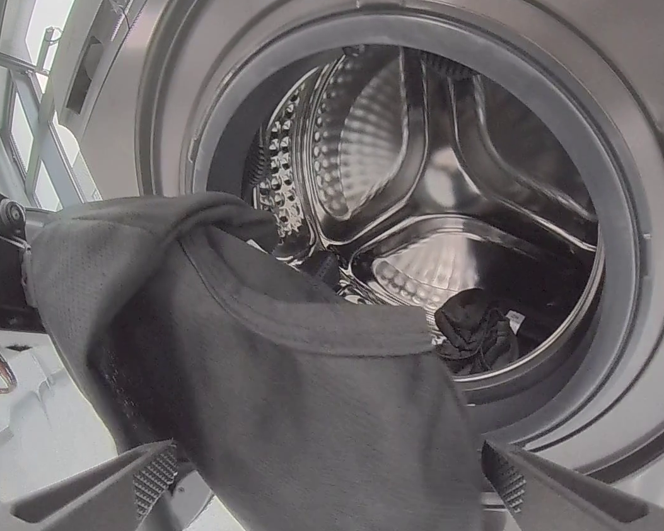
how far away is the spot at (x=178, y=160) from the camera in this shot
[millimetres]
Depth: 249 mm.

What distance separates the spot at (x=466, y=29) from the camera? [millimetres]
That's 113 mm.

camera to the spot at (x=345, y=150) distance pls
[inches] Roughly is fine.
That's 19 in.

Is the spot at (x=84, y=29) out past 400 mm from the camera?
nope

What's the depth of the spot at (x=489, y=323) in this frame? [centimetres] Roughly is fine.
34 cm.

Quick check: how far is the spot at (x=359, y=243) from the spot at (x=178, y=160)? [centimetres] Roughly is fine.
Just about 35 cm.

